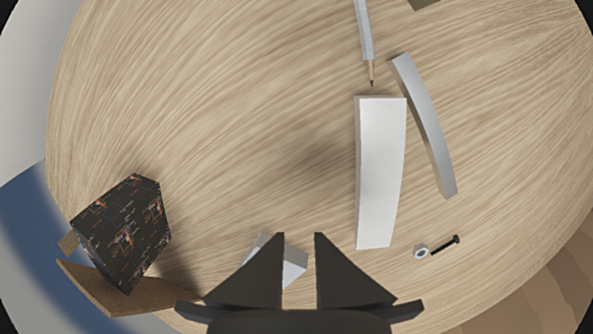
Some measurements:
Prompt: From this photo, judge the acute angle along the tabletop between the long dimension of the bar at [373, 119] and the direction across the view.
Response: 83 degrees.

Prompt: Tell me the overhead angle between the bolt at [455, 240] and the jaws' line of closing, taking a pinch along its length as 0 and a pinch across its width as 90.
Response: 37 degrees.

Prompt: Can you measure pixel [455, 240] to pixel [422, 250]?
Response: 4.1 centimetres.

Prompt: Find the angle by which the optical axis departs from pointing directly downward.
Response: 25 degrees.

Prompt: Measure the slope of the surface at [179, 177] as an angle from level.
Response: 0 degrees.

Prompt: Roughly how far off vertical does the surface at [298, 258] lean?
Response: 0 degrees.

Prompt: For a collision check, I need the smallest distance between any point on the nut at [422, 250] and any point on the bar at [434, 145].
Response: 6.3 centimetres.

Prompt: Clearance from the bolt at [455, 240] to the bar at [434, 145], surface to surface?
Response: 7.0 centimetres.

